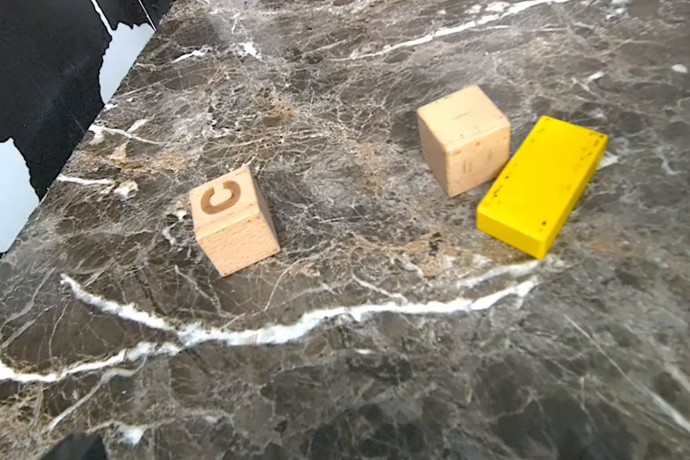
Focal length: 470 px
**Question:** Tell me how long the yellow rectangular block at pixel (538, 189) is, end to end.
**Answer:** The longest measurement of the yellow rectangular block at pixel (538, 189) is around 5.8 centimeters.

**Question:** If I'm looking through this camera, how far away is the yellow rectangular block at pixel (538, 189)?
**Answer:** The image puts the yellow rectangular block at pixel (538, 189) at a depth of 18.6 centimeters.

